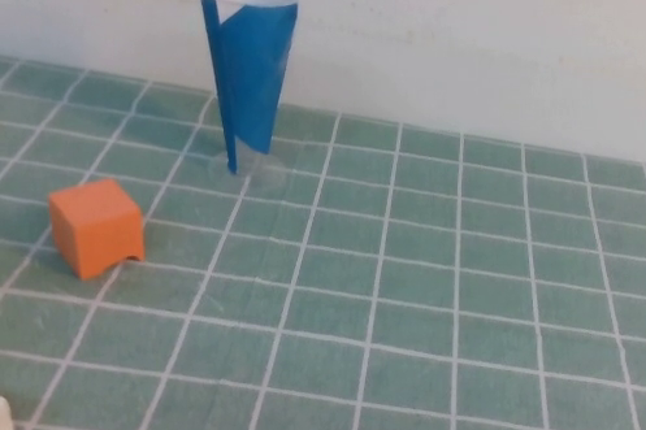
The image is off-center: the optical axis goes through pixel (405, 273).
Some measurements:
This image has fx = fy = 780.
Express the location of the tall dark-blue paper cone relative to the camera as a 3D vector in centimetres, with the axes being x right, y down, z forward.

(-9.7, -13.2, 48.4)

